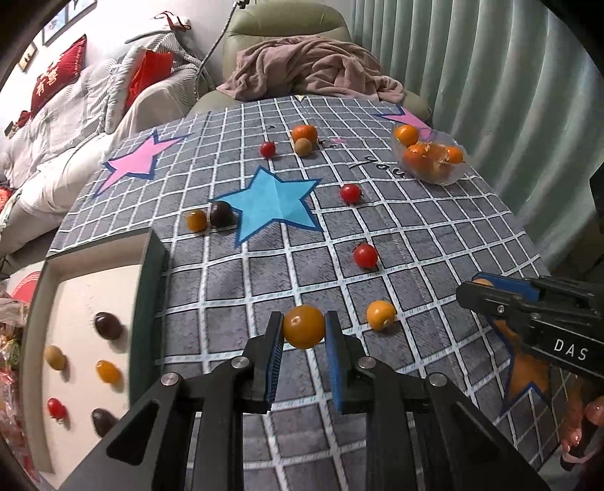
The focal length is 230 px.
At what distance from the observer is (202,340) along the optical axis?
160 millimetres

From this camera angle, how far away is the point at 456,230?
0.231 meters

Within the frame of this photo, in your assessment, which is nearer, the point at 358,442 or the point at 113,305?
the point at 358,442

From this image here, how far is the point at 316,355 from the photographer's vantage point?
15.7 centimetres

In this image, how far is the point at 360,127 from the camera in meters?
0.380

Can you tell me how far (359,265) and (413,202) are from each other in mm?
126

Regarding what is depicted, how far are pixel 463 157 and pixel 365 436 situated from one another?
35.9 centimetres

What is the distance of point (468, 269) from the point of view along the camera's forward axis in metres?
0.201

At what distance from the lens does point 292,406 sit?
0.136 meters

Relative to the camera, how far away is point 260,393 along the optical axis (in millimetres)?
68

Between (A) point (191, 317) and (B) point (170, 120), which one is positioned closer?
(A) point (191, 317)

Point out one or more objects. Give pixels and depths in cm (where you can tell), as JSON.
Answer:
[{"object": "white-bottomed tray", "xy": [79, 298]}, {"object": "small orange-yellow fruit", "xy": [304, 327], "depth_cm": 11.0}, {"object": "checked tablecloth", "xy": [415, 234], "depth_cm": 22.5}, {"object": "sofa", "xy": [57, 125]}, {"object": "dark fruit", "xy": [221, 213], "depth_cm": 21.9}, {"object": "brown fruit", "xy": [303, 146], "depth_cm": 29.6}]

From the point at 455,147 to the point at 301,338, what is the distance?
0.338 m

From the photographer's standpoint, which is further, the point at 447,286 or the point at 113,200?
the point at 113,200

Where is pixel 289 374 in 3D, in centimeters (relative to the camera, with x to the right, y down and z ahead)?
(-1.1, 8.1, 14.9)

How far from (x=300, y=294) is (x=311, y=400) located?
84mm

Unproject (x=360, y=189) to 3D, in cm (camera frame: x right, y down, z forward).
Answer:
(6.6, -8.3, 26.4)

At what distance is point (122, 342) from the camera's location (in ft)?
0.489
